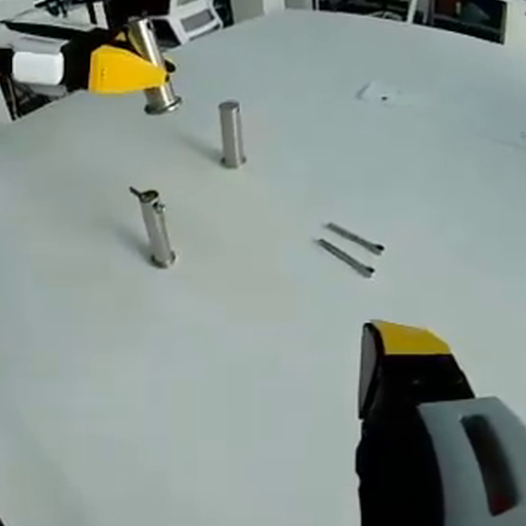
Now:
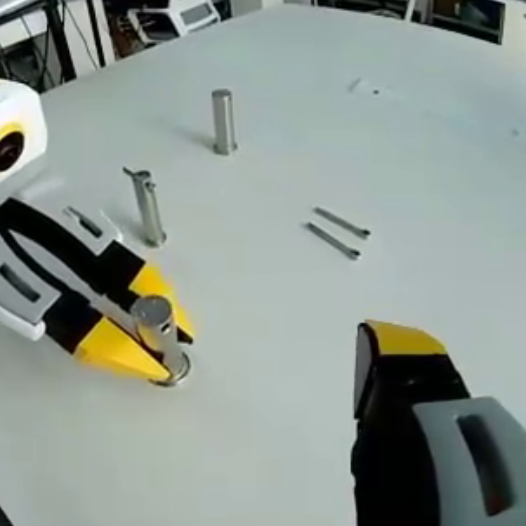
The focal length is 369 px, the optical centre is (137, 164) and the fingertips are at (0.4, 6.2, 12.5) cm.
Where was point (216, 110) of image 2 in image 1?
[223, 123]
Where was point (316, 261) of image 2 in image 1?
[328, 279]
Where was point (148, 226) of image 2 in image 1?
[156, 247]
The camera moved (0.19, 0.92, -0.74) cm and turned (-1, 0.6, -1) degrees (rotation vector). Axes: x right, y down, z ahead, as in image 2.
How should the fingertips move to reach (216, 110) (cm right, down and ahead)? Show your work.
Match in image 1: (223, 123)
Lens distortion: small
With the camera's turn undone = (223, 123) rotated by (1, -0.6, 1) degrees = (220, 118)
Shift in y = 118 - 110 = 8 px, too small to triangulate
Depth ~ 35.1 cm
Right of the camera ~ 7.7 cm
Down from the camera ~ -5.3 cm
From the fingertips = (right, down, depth) - fingertips = (7.7, -5.3, 35.1) - (0.4, 6.2, 12.5) = (7.3, -11.5, 22.6) cm
Between the fingers? no
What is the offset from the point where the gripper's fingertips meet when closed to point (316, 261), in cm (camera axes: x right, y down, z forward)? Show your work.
Match in image 1: (328, 279)
Lens distortion: too large to triangulate
Depth ~ 23.4 cm
Right of the camera ~ 12.7 cm
Down from the camera ~ 6.9 cm
From the fingertips = (right, down, depth) - fingertips = (12.7, 6.9, 23.4) - (0.4, 6.2, 12.5) = (12.3, 0.7, 10.9) cm
Between the fingers? no
